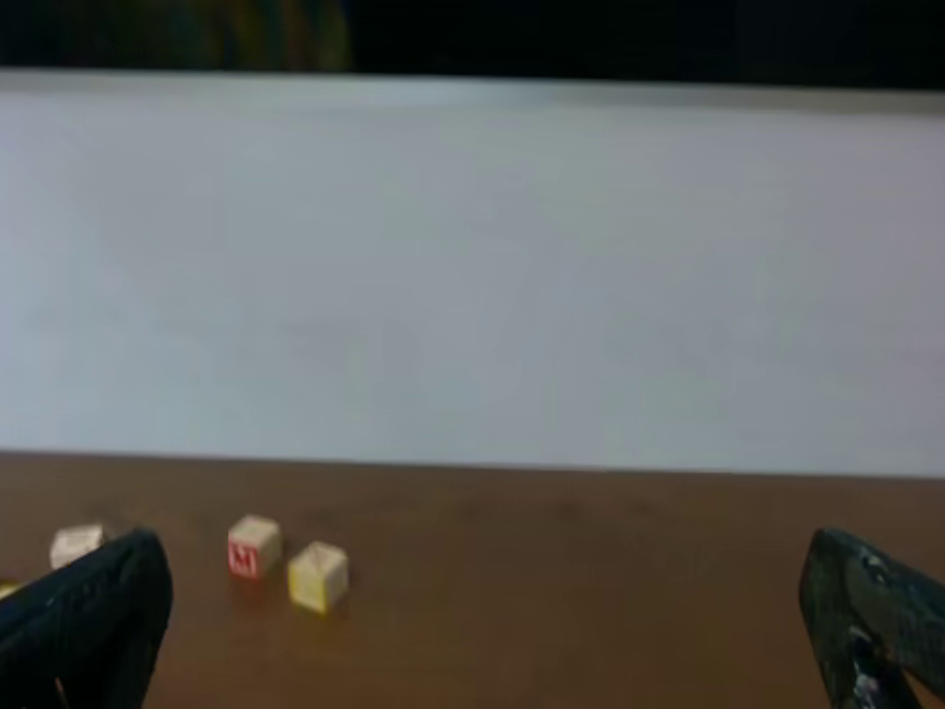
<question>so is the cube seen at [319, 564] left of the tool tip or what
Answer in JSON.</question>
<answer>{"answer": true}</answer>
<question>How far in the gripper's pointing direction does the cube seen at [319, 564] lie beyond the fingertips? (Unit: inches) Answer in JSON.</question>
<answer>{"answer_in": 10.9}</answer>
